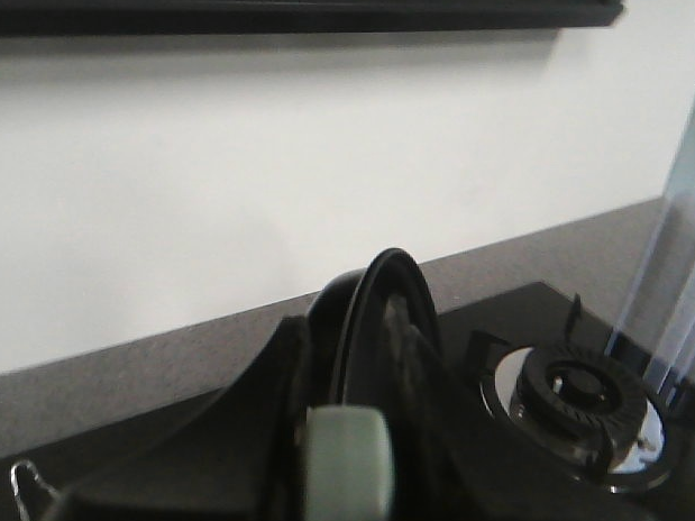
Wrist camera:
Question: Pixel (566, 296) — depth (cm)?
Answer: The depth is 71.8 centimetres.

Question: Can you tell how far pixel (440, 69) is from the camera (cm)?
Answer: Around 59.1 centimetres.

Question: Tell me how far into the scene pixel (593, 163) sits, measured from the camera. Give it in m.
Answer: Around 0.851 metres.

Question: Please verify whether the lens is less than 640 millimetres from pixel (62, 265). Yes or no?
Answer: yes

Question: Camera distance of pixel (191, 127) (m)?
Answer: I'd say 0.474 metres.

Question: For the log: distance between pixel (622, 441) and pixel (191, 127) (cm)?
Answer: Somewhere around 45.3 centimetres.

